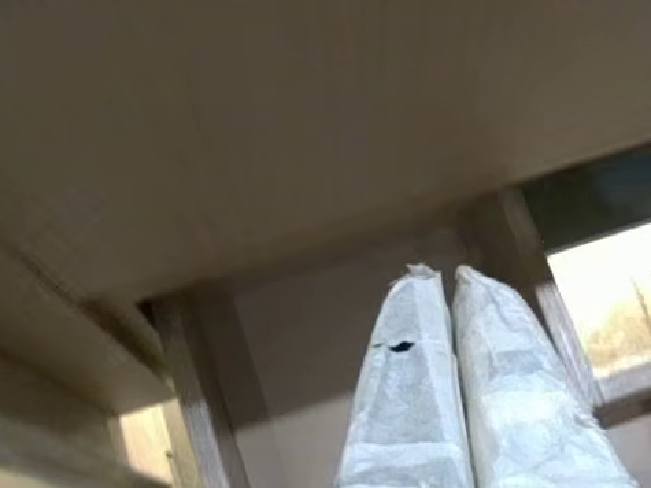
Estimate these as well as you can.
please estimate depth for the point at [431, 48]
36.4 centimetres.
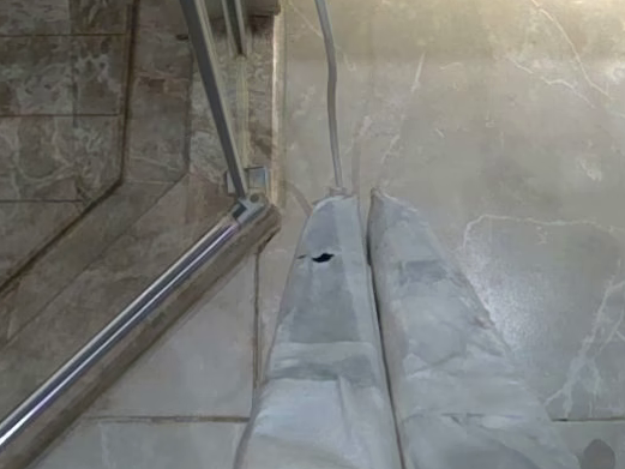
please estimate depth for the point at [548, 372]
61.3 centimetres.
